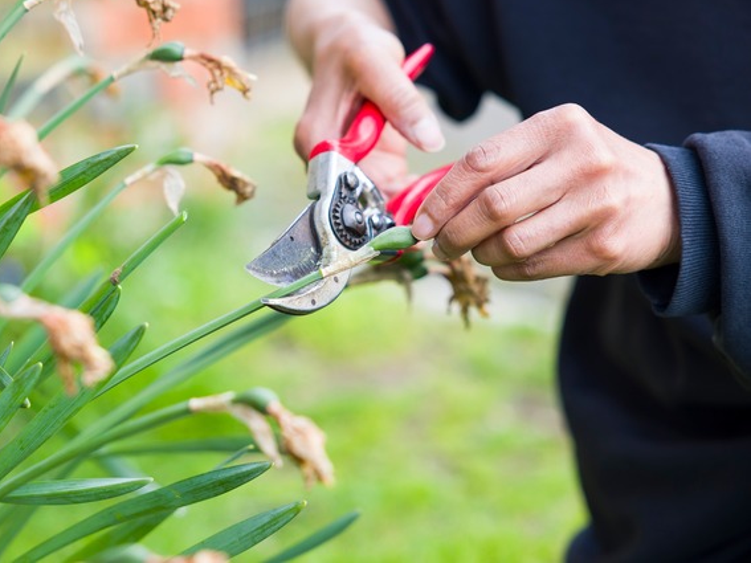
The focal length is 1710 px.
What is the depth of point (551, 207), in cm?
85.7
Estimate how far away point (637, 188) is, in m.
0.87
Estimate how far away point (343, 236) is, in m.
0.96
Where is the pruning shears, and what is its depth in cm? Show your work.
Location: (341, 208)
Edge pixels: (280, 309), (431, 47)
Size in pixels = sqrt((431 - 280)^2 + (309 - 47)^2) = 302 px
True size ≈ 17.2 cm
Distance = focal length * true size / size in pixels = 1710 * 17.2 / 302 = 97.4 cm
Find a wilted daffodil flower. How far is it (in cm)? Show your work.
Location: (288, 427)
Edge pixels: (196, 398), (334, 468)
Size in pixels = sqrt((334 - 196)^2 + (468 - 398)^2) = 155 px
True size ≈ 6.5 cm
Distance = focal length * true size / size in pixels = 1710 * 6.5 / 155 = 71.7 cm
